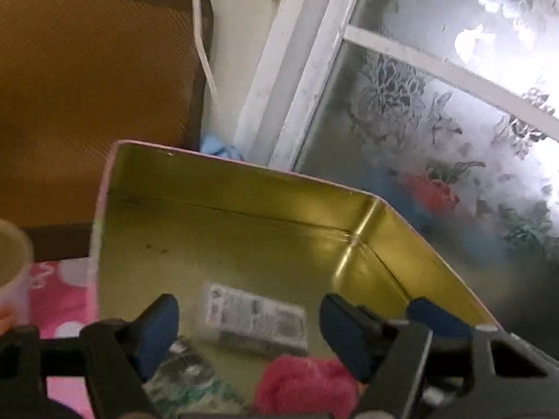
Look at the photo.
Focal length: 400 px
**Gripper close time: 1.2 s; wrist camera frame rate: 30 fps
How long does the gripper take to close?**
The gripper takes 1.2 s to close.

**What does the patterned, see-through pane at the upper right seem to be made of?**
Frosted glass

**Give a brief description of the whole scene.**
A gripper with dark fingers reaches over an open container with a shiny gold interior that holds a few small items, including something pink and fluffy. A pink cloth with pale dots lies to the left. Behind are a brown surface and a white-framed pane with a floral pattern.

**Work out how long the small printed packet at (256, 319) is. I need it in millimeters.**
I make the small printed packet at (256, 319) about 83 millimeters.

